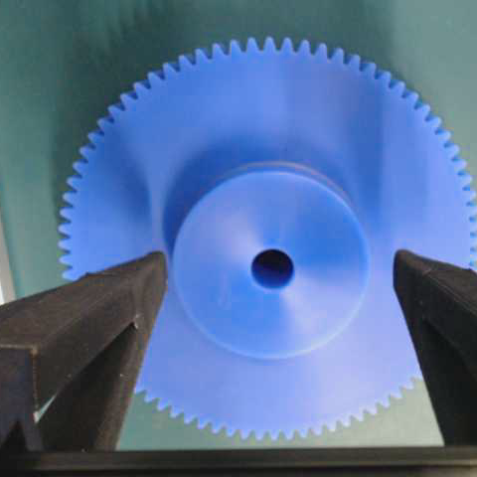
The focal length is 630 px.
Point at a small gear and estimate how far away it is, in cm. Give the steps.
Position in the image: (272, 269)
Opposite edges: (165, 63), (386, 404)
Apparent size = √((386 − 165)² + (404 − 63)²) = 406 px
True size ≈ 12.1 cm
Distance = focal length × true size ÷ apparent size = 630 × 12.1 ÷ 406 = 18.8 cm
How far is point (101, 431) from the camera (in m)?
0.12
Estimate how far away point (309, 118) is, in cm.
17.4
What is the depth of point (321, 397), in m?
0.20
